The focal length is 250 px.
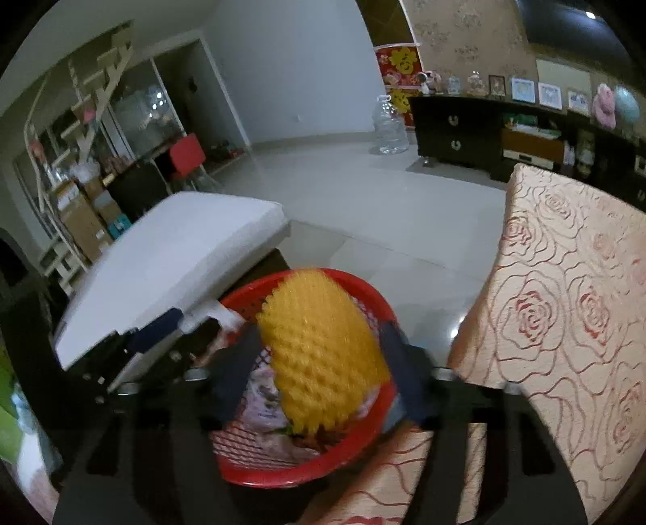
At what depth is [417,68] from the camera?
1.171 m

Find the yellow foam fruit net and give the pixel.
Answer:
(319, 351)

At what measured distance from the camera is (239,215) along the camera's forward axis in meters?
0.495

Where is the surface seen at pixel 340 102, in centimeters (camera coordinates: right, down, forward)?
(17.7, -143.4, 184.1)

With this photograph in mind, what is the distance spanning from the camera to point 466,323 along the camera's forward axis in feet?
0.764

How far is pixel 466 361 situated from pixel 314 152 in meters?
2.254

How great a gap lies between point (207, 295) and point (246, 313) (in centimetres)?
20.8

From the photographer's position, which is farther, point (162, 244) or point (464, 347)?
point (162, 244)

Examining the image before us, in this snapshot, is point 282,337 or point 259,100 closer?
point 282,337

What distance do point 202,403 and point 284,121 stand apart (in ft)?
9.732

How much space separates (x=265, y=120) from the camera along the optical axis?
104.37 inches

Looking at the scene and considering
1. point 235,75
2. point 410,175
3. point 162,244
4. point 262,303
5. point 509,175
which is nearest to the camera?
point 262,303

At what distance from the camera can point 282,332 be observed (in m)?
0.127

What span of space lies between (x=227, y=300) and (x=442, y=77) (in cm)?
146.4

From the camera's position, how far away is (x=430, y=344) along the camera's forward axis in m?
0.598

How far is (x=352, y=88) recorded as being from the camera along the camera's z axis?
1658 millimetres

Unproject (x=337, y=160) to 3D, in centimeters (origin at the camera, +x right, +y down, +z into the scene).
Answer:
(12.8, -79.6, 177.0)

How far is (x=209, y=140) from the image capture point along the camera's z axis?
3.822 m
